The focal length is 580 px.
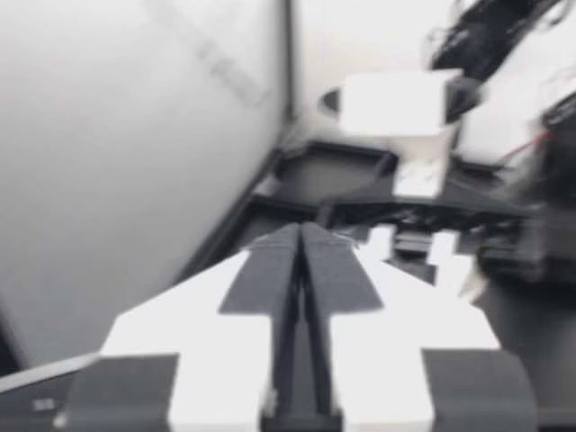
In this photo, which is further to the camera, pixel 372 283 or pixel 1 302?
pixel 1 302

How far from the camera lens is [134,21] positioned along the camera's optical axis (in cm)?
48.7

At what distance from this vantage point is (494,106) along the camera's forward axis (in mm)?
819

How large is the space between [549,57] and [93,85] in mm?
576

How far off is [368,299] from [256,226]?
67.6 cm

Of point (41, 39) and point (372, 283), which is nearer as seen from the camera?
point (372, 283)

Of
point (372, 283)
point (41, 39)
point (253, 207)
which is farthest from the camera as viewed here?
point (253, 207)

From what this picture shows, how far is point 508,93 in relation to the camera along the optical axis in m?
0.801

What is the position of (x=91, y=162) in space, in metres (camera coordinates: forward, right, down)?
(0.483, -0.180, -0.042)

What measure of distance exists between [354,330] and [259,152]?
28.89 inches

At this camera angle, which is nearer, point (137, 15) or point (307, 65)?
point (137, 15)

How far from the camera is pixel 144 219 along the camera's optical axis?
22.68 inches

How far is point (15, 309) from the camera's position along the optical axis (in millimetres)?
442

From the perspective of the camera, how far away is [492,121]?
2.735 feet

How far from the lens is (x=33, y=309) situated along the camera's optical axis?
1.518 feet

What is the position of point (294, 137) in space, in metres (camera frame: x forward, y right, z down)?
(0.824, -0.016, -0.107)

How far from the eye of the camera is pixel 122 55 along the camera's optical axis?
485 mm

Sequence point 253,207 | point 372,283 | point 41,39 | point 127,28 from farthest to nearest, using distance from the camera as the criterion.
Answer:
point 253,207, point 127,28, point 41,39, point 372,283

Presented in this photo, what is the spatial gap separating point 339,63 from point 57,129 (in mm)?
470

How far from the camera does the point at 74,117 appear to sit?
1.480 feet

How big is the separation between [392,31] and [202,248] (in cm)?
38.5

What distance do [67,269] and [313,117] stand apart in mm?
478

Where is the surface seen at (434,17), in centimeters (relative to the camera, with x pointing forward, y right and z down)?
(75.1, 16.8, -25.5)
